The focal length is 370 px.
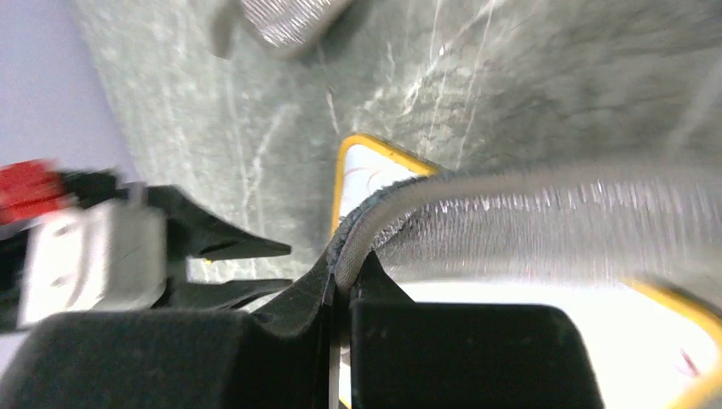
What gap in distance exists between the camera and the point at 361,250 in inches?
4.38

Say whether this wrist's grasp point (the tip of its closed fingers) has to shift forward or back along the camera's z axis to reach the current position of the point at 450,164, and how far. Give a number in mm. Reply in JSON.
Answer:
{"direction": "forward", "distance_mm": 44}

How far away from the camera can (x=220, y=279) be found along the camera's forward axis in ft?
1.688

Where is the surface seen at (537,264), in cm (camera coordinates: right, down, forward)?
(7.0, 2.6, 15.2)

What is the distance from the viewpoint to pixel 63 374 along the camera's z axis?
0.030m

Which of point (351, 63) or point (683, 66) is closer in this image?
point (683, 66)

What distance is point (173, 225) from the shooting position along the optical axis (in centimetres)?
21.6

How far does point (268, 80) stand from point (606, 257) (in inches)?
9.36

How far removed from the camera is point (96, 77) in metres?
0.564

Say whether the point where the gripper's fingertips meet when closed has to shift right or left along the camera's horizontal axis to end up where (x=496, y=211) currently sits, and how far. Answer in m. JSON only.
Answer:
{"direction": "right", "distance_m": 0.055}

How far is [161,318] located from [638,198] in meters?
0.154

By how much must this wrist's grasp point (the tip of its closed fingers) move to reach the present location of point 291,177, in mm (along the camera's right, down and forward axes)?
(-56, -39, 151)

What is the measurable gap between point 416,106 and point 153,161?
0.471 metres

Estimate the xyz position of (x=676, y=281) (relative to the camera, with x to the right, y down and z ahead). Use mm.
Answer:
(120, 31, 142)

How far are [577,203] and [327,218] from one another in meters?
0.186

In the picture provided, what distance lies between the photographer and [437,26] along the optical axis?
0.556 ft

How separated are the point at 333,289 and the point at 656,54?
0.130 m

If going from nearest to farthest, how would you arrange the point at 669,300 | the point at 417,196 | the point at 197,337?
the point at 197,337
the point at 417,196
the point at 669,300

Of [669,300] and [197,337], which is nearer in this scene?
[197,337]

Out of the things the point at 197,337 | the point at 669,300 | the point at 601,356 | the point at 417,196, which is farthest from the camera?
the point at 601,356

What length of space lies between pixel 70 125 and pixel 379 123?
1.860 feet

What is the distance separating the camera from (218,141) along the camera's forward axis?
1.198 ft

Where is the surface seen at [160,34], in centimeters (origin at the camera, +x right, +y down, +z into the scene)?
(-20.4, -16.6, 36.1)

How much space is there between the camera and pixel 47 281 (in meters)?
0.140

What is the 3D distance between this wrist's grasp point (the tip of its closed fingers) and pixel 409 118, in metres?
0.086

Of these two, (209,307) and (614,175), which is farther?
(209,307)

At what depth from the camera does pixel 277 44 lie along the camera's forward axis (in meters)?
0.215
